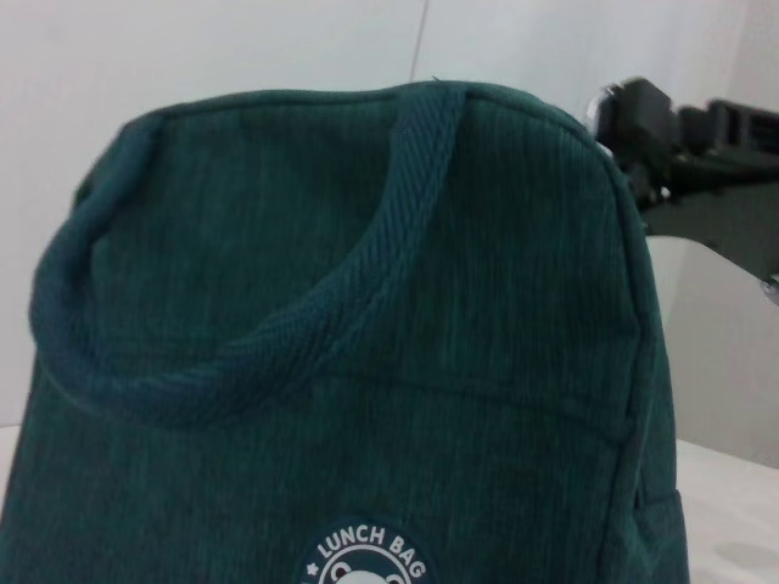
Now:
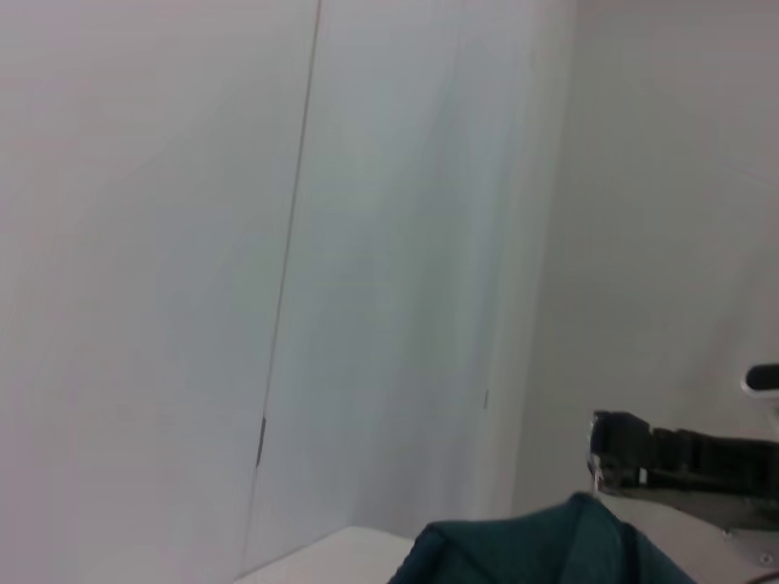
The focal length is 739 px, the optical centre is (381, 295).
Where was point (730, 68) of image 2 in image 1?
out of view
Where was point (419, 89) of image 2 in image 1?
out of view
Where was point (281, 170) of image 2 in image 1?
out of view
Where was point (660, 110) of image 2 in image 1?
out of view
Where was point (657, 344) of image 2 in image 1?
out of view
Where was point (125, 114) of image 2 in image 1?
out of view
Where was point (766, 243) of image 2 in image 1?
out of view
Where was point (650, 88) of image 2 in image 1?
out of view
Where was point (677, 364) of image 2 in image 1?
out of view
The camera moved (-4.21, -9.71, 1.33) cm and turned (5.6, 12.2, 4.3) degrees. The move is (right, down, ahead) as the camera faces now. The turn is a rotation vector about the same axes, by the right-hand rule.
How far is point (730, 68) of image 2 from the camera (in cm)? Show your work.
Same point in image 1: out of view, so can't triangulate
Depth ≈ 160.4 cm
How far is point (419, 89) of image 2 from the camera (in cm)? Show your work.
Same point in image 1: out of view, so can't triangulate
Depth ≈ 90.5 cm
